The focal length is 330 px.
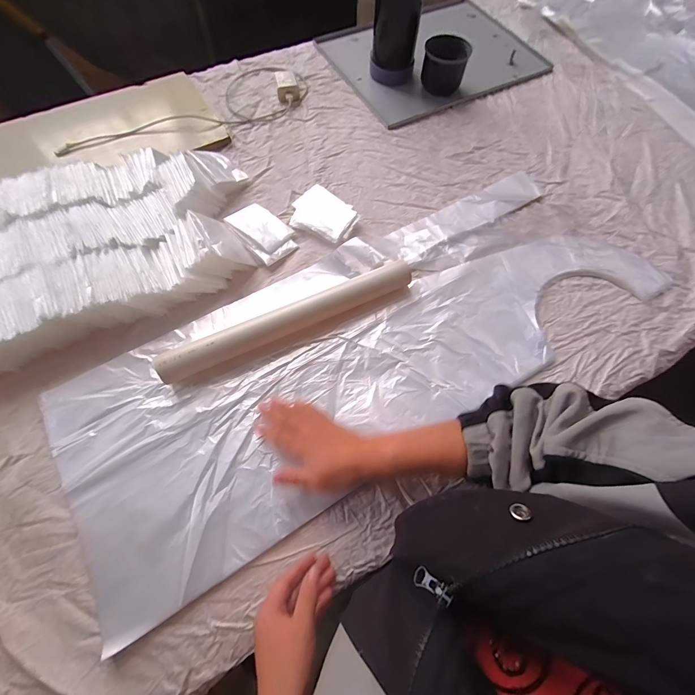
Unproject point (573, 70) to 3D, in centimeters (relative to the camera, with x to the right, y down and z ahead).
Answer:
(49.3, -60.5, 72.2)

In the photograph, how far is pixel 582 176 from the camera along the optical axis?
1.951 feet

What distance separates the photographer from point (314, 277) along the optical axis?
50.4cm

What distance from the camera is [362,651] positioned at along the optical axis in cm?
22.3

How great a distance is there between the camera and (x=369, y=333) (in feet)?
1.545

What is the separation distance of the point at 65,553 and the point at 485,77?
1.166 metres

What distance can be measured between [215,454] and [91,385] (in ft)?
0.626

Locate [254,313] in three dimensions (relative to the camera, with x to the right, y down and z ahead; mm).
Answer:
(-133, -48, 472)

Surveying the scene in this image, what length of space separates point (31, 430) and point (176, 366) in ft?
0.646

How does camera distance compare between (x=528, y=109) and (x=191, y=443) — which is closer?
(x=191, y=443)

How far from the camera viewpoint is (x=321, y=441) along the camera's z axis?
369 mm

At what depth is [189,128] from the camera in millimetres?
618

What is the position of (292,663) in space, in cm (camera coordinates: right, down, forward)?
(-4.7, 27.3, 28.6)

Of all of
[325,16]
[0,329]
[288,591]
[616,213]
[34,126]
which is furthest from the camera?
[325,16]

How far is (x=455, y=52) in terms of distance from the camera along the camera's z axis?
2.112 ft

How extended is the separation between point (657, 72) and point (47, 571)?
128.9cm

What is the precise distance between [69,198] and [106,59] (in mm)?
1343

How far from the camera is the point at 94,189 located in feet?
1.616

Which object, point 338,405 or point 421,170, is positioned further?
point 421,170

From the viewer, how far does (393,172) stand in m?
0.607

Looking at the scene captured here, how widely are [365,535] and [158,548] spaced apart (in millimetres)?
226

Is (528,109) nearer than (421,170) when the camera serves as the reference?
No

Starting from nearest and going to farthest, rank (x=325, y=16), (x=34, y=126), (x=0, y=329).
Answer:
(x=0, y=329)
(x=34, y=126)
(x=325, y=16)
